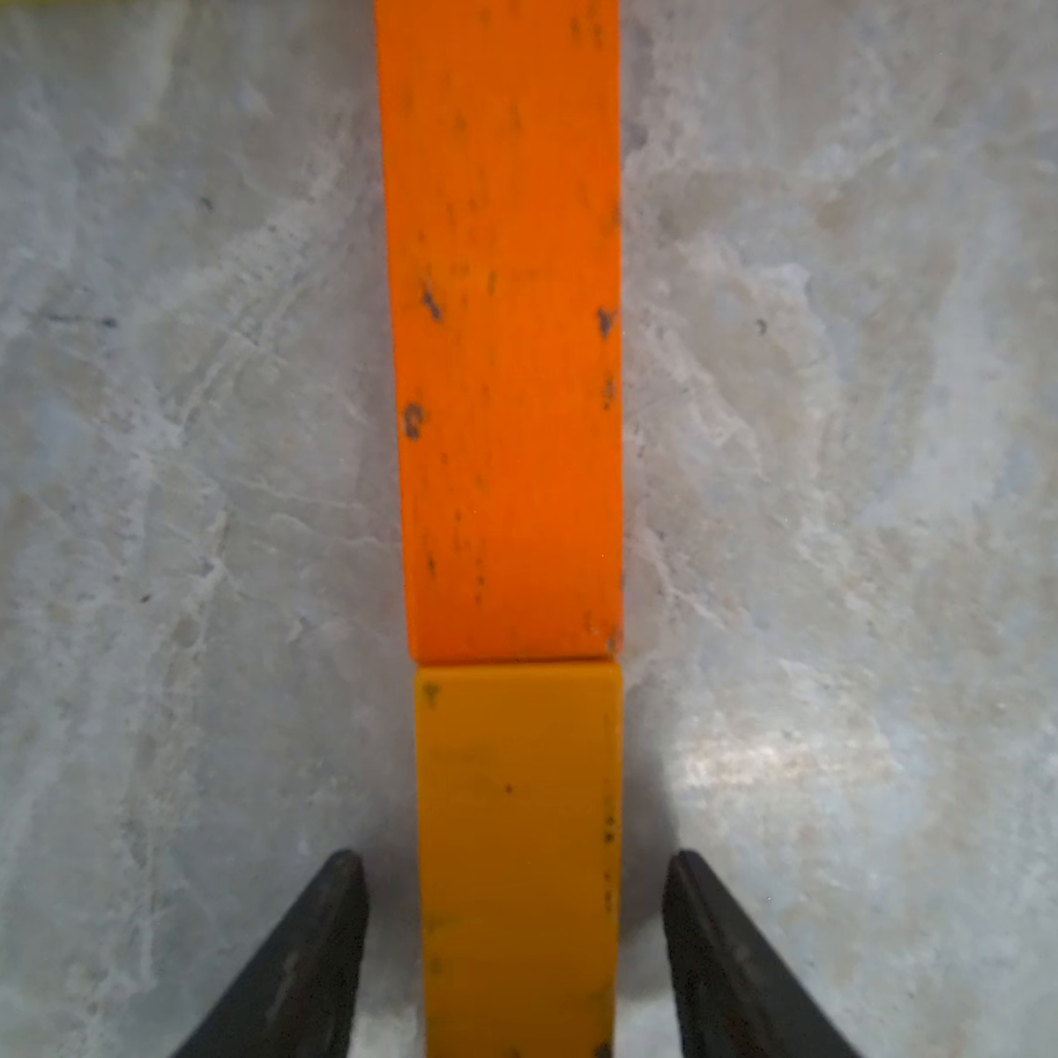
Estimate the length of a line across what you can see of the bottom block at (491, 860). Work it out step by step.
True size ≈ 2.8 cm
Edge pixels: (419, 862), (620, 858)
Size in pixels = √((620 − 419)² + (862 − 858)²) = 201 px
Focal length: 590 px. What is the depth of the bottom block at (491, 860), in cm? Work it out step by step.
Depth = focal length × true size ÷ size in pixels = 590 × 2.8 ÷ 201 = 8.2 cm
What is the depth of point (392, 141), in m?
0.07
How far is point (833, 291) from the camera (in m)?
0.09
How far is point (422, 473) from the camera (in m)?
0.08
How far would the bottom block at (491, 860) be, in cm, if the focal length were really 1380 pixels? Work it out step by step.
Depth = focal length × true size ÷ size in pixels = 1380 × 2.8 ÷ 201 = 19.2 cm
